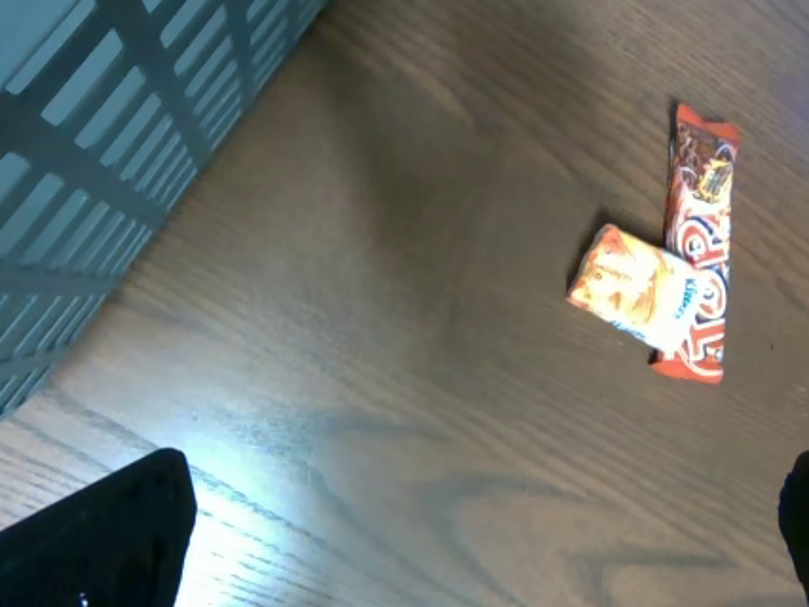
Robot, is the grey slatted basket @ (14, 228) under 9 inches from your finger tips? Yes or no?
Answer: yes
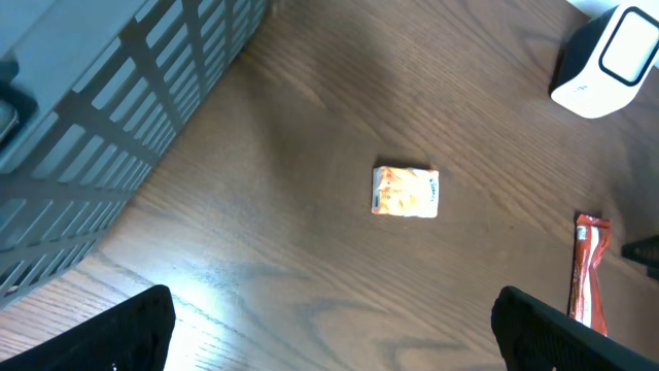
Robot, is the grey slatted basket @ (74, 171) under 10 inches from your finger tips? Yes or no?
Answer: yes
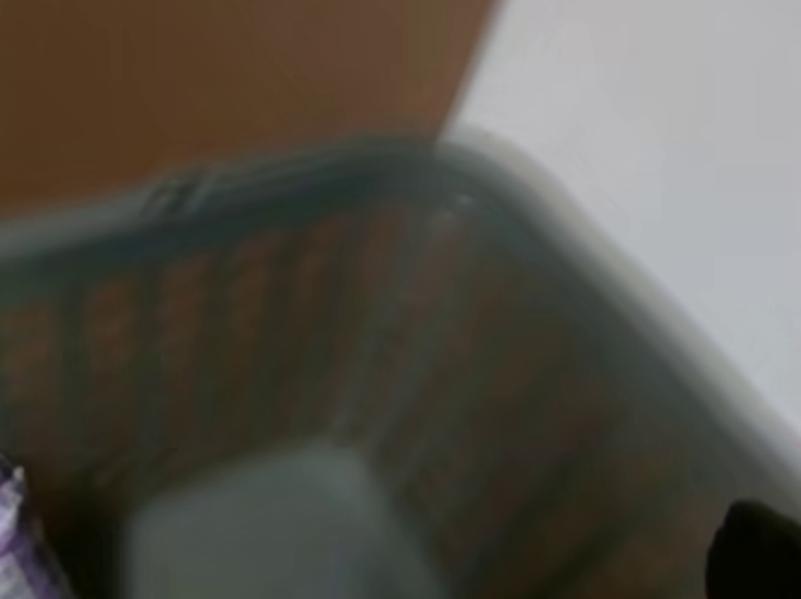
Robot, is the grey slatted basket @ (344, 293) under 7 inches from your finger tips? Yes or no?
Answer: no
